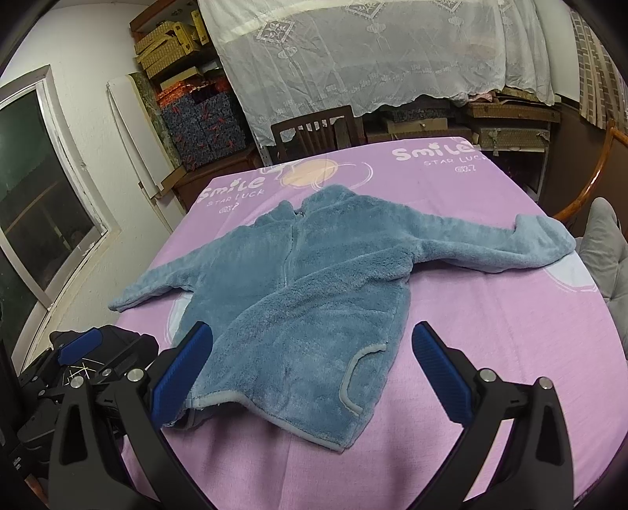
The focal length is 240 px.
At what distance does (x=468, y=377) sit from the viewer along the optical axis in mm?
63

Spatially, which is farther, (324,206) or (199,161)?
(199,161)

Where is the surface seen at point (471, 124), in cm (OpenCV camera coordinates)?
(87.5, -72.8, 95.5)

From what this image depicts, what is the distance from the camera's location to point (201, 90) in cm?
118.6

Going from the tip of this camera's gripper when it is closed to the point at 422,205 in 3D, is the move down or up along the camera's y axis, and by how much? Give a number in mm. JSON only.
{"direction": "up", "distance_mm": 133}

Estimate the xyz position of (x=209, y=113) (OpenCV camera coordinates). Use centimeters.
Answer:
(-62.2, -88.1, 119.3)

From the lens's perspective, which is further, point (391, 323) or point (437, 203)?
point (437, 203)

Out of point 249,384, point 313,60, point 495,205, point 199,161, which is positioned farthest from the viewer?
point 199,161

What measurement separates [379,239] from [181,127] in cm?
155.9

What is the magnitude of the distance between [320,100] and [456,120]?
76.4 cm

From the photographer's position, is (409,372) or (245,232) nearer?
(409,372)

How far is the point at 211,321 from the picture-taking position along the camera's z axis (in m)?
0.318

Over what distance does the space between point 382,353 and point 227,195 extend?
61.6cm

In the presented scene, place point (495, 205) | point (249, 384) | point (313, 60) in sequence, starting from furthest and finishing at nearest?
point (313, 60) > point (495, 205) > point (249, 384)

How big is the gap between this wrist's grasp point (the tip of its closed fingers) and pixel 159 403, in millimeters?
89

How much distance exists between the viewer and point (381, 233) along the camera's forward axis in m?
0.346

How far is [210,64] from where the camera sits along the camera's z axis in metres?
1.288

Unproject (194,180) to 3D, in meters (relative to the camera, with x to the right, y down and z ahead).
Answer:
(-0.734, -0.484, 1.349)

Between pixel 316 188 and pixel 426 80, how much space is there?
943 mm

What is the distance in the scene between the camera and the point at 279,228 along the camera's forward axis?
410 mm

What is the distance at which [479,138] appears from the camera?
0.953 m

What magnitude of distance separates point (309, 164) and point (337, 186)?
0.263 m

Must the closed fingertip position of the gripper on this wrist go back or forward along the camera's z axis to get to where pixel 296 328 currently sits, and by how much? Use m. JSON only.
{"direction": "forward", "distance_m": 0.108}

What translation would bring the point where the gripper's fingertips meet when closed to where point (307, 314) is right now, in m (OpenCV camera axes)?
(-0.004, 0.023, 0.121)

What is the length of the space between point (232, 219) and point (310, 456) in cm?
50.8

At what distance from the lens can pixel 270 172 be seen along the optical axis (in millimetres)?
696

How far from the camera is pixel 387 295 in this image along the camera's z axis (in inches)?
10.42
